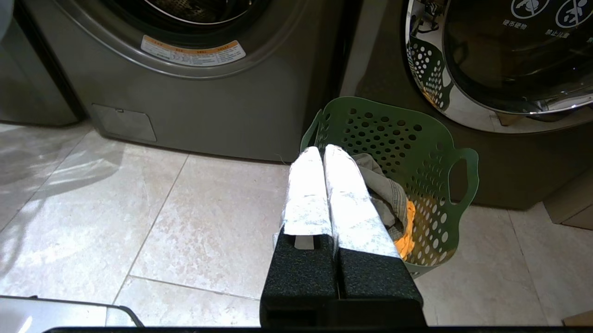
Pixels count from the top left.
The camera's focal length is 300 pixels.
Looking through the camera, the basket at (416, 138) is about 0.72 m away.
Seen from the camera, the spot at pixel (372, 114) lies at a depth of 0.70 m.
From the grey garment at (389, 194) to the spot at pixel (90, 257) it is 0.71 m.
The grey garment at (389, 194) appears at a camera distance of 0.65 m.
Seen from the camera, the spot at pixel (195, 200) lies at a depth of 0.83 m.
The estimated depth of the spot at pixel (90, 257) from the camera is 0.70 m.
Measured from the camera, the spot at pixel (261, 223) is 0.81 m away.
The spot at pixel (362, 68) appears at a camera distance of 0.64 m.
